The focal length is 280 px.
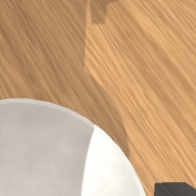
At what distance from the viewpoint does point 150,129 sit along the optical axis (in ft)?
0.768

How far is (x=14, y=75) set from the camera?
0.713ft

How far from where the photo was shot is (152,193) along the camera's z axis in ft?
0.709

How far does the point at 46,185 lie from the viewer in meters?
0.191

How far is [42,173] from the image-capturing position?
19.4 cm

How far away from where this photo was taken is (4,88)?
0.211 metres
